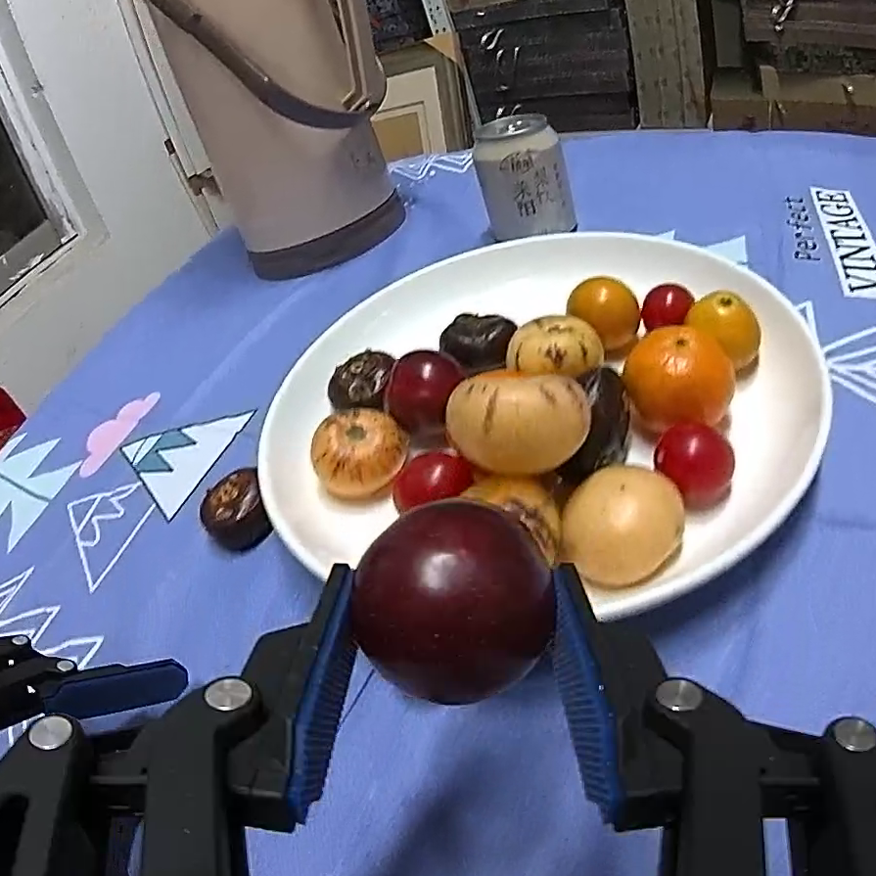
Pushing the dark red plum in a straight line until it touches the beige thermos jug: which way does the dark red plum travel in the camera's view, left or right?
left
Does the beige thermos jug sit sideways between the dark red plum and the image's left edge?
yes
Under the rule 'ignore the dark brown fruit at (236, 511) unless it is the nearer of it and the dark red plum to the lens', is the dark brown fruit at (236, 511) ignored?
yes
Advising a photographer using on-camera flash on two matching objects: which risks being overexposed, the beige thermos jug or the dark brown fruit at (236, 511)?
the dark brown fruit
